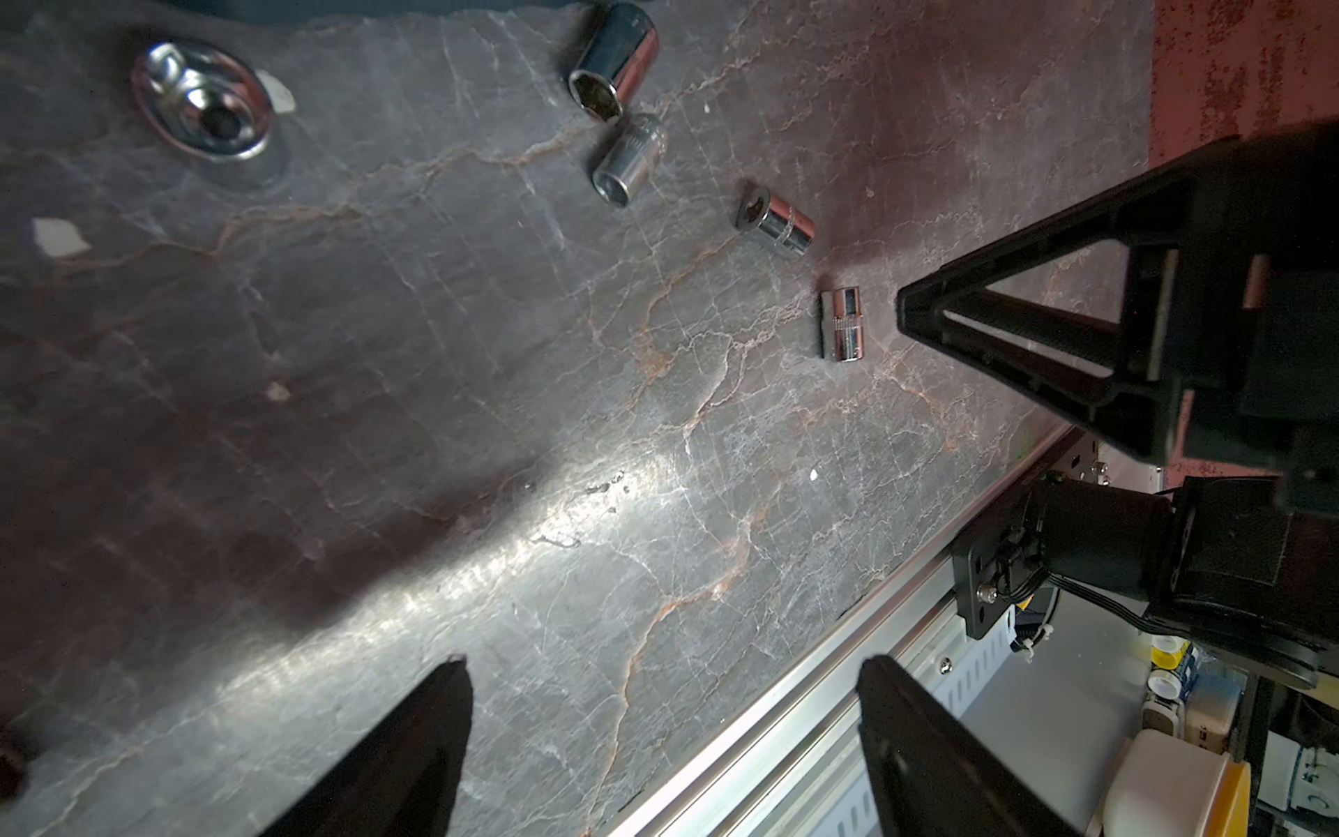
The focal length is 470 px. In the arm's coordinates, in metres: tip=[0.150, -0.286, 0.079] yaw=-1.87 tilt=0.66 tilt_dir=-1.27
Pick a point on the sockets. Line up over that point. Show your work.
Sockets: pixel (842, 325)
Where the gripper would land: (548, 557)
Error right in the picture ≈ 0.128 m
Error up in the picture ≈ 0.072 m
Picture right, in the arm's axes = (cos(yaw), sin(yaw)) = (cos(-1.87), sin(-1.87)) = (-0.295, -0.956)
Picture up, in the arm's axes = (-sin(yaw), cos(yaw)) = (0.956, -0.295)
Move = error right · picture right + error up · picture up = 0.128 · (-0.295, -0.956) + 0.072 · (0.956, -0.295) = (0.031, -0.144) m
Target = tip + move = (0.150, -0.286) + (0.031, -0.144) = (0.181, -0.430) m
Distance to move = √(0.031² + (-0.144)²) = 0.147 m
Lined up to begin with (within 0.02 m)? 0.147 ≥ 0.02, so no
